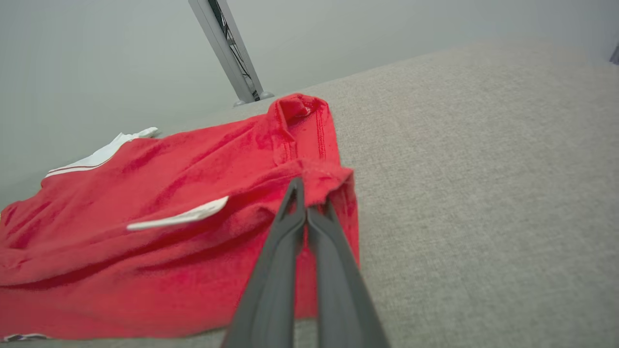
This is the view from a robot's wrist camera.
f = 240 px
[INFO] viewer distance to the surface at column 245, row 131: 25.0 cm
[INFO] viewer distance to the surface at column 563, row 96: 18.9 cm
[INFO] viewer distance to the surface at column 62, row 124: 64.4 cm
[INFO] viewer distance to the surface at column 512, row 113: 18.9 cm
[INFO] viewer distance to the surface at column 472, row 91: 22.2 cm
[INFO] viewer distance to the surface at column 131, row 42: 52.7 cm
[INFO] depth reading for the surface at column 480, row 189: 14.9 cm
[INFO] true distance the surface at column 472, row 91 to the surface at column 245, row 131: 22.7 cm
